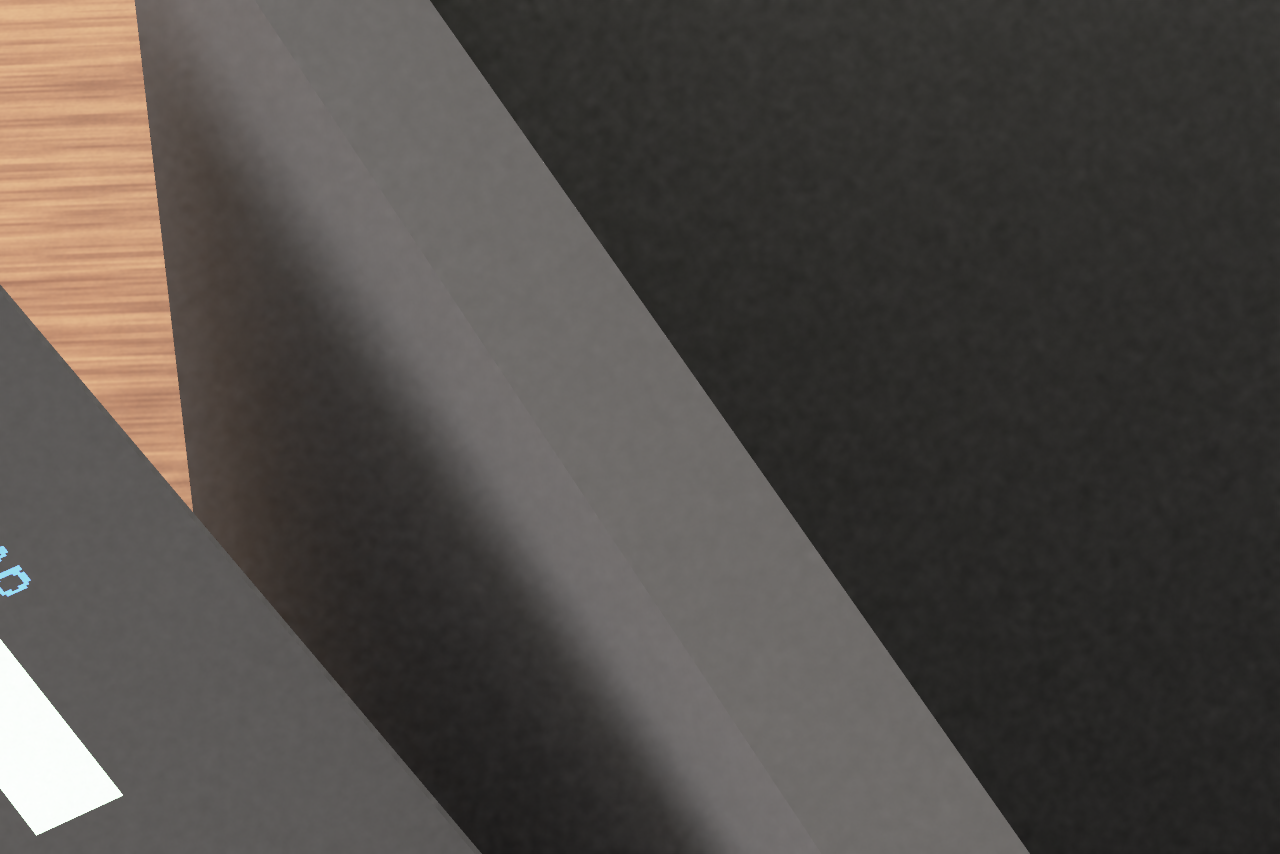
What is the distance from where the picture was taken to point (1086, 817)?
2.110 feet

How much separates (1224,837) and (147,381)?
0.19 meters

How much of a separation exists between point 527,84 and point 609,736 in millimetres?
104

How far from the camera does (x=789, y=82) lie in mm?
547

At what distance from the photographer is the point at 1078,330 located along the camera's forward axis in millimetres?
589

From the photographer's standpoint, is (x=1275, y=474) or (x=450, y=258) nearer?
(x=450, y=258)

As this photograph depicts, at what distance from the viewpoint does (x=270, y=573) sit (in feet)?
1.79

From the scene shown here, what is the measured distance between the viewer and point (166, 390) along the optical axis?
771 mm

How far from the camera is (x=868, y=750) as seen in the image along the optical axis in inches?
16.20

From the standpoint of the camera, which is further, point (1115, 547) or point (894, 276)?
point (1115, 547)

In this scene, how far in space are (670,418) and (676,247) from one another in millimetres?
117

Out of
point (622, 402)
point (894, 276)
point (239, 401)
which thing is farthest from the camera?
point (894, 276)

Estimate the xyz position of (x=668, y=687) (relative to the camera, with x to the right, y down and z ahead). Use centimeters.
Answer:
(0.2, 2.0, 42.7)

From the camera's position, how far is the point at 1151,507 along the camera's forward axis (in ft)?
2.01

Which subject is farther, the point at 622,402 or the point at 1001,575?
the point at 1001,575

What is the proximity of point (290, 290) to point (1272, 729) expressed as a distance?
0.19 metres

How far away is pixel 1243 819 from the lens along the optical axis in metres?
0.66

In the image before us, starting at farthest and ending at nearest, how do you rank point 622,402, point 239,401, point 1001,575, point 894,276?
point 1001,575, point 894,276, point 239,401, point 622,402

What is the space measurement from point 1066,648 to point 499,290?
18.5 centimetres

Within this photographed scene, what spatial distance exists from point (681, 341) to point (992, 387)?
1.67 inches

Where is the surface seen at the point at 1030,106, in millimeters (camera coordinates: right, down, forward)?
(40, -33, 564)

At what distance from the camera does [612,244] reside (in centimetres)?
55.1

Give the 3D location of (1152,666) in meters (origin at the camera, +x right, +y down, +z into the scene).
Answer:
(0.059, 0.028, 0.631)
